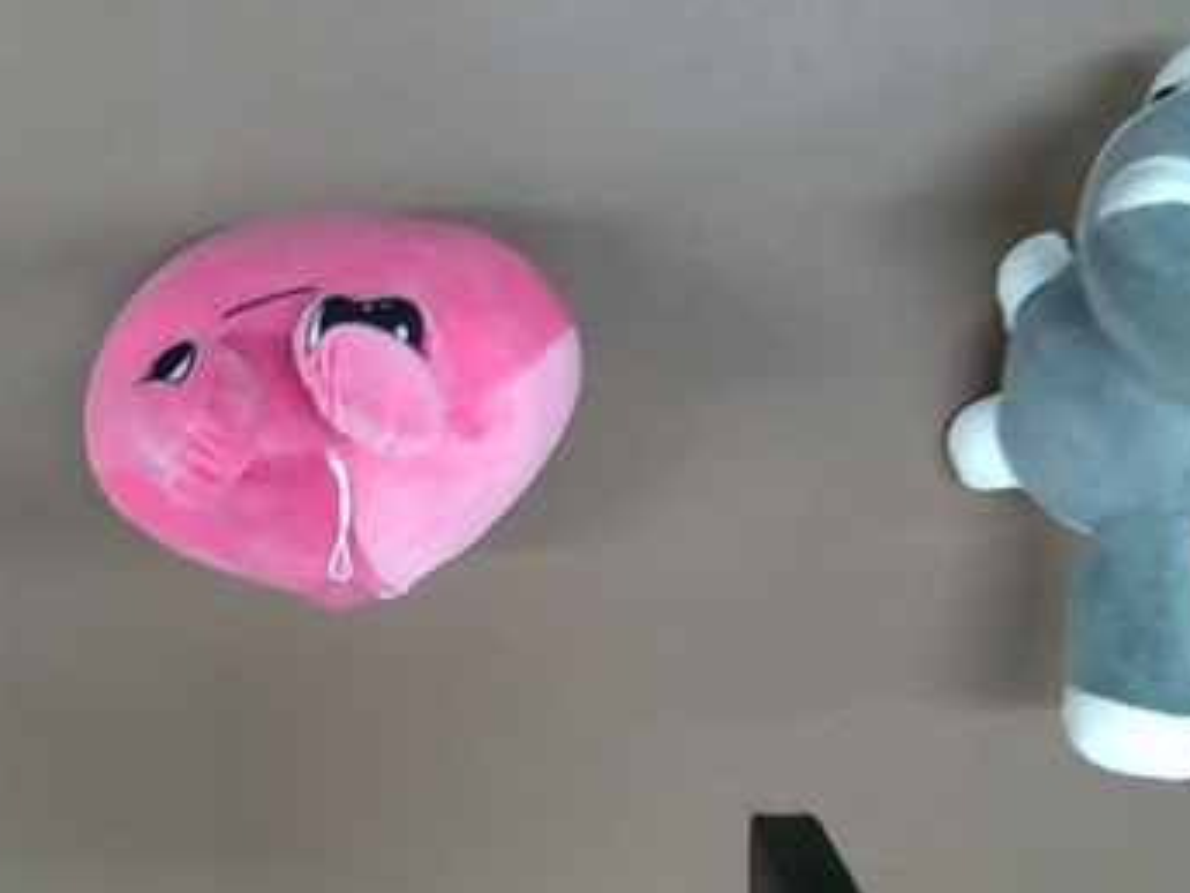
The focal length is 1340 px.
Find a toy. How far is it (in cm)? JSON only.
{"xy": [333, 392], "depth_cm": 41.1}
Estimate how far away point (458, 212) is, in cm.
57.7
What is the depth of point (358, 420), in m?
0.409
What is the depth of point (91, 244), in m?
0.590
